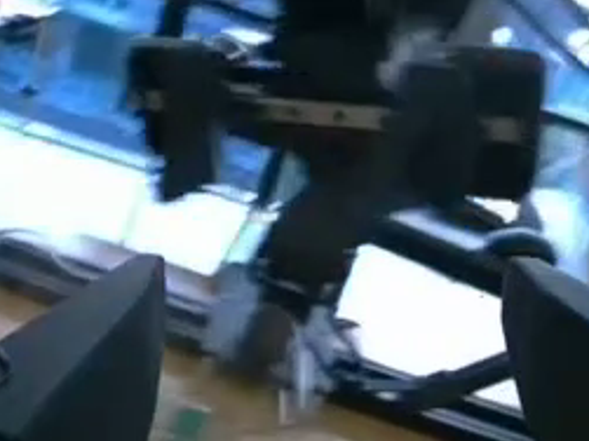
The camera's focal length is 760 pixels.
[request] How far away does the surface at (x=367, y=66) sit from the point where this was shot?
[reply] 13.9 inches
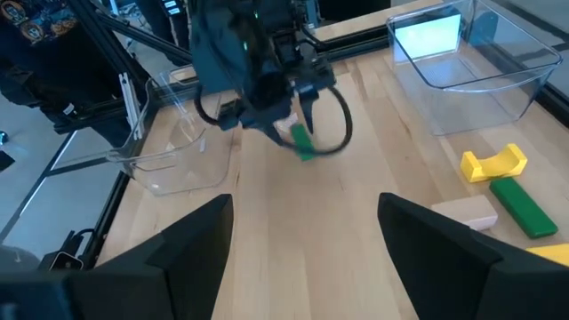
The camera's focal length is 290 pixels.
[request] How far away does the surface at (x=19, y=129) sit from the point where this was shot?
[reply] 112.1 inches
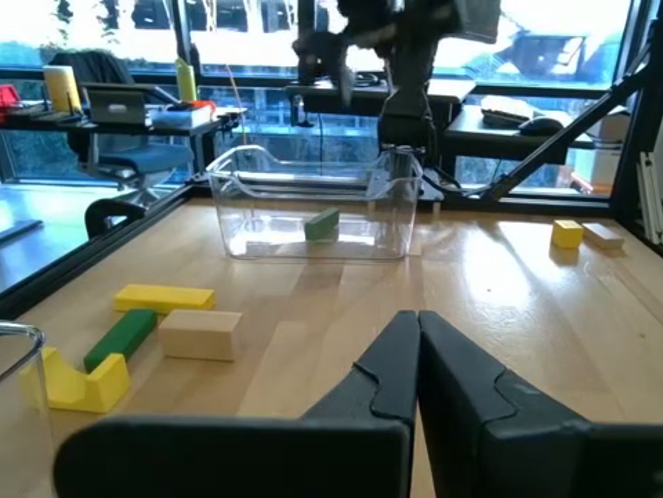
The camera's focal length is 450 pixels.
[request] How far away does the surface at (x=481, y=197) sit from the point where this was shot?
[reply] 29.2 inches
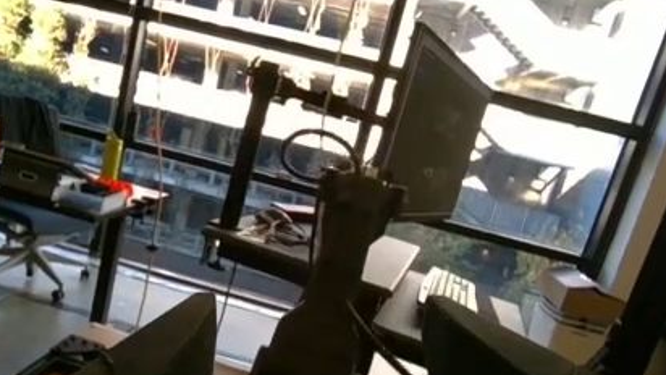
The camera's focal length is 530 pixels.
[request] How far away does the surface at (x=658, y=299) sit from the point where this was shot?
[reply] 26.0 inches
